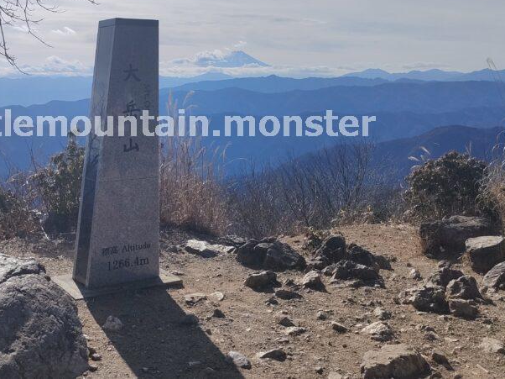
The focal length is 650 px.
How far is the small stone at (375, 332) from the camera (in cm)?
412.5
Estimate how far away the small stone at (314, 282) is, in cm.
516.8
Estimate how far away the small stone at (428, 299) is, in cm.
452.0
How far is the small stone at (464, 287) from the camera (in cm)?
463.7
